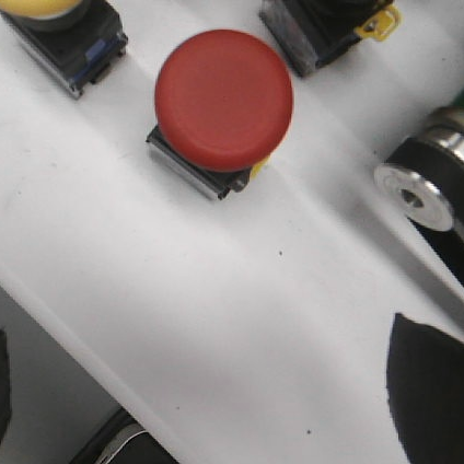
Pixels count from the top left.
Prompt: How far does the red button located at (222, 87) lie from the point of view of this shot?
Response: It's 14.6 cm away.

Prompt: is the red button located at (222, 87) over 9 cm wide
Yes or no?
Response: no

